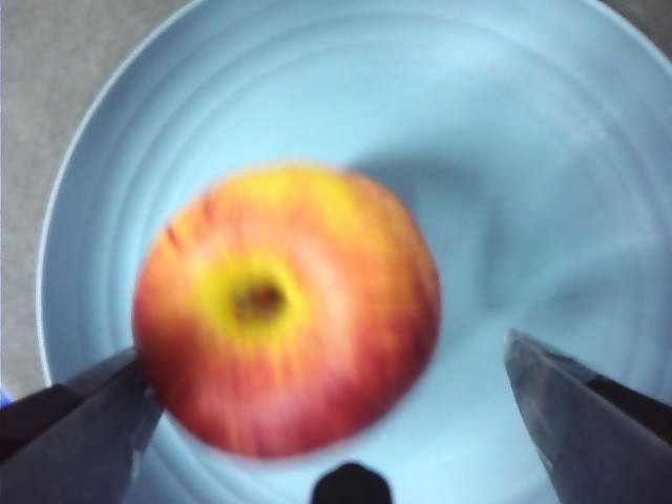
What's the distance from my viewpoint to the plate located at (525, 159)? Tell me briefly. Estimated at 14.4 cm.
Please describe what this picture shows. The picture shows a red and yellow apple on a light blue plate, with the fingers of a gripper visible near the lower edges.
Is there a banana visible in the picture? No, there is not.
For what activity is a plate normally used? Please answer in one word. Eating
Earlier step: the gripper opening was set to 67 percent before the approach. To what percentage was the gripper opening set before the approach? 67 percent
